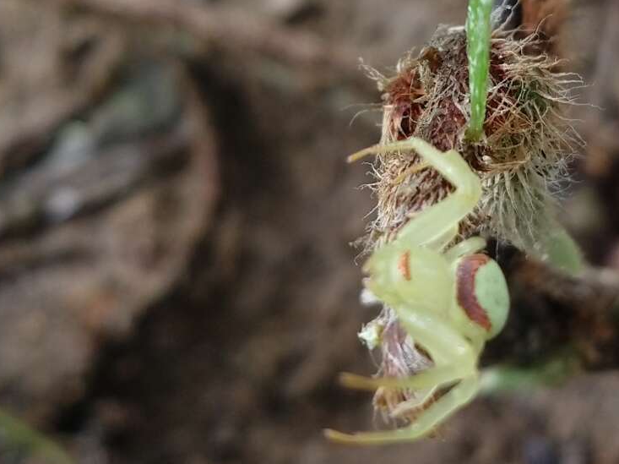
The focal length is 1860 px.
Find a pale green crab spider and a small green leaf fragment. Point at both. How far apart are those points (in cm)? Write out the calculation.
Pale green crab spider: at (436, 299), depth ≈ 9.5 cm
Small green leaf fragment: at (482, 25), depth ≈ 9.3 cm
Difference in the image plane ≈ 1.4 cm
Depth difference = 9.5 − 9.3 = 0.2 cm
Distance = √(difference in the image plane² + depth difference²) = √(1.4² + 0.2²) = 1.4 cm
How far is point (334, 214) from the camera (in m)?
0.202
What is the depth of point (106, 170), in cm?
20.6
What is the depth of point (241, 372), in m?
0.192
